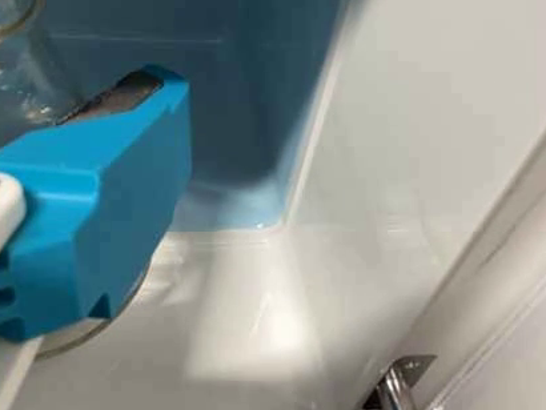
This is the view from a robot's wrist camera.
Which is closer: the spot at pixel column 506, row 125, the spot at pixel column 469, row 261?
the spot at pixel column 506, row 125

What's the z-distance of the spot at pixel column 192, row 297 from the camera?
20.6 cm

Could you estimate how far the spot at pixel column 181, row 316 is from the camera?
20.0 cm

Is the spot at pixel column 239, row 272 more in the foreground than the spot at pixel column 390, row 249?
no

